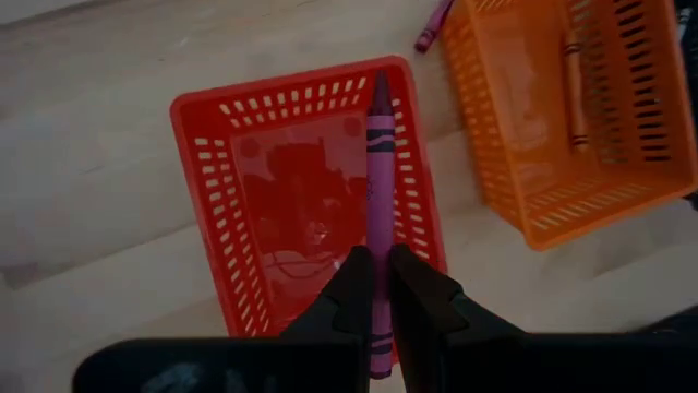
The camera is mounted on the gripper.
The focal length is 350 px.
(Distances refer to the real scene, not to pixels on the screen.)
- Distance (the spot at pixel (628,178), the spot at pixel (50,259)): 14.3 inches
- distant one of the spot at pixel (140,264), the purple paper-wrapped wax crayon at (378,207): the spot at pixel (140,264)
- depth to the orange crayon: 9.3 inches
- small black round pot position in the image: not found
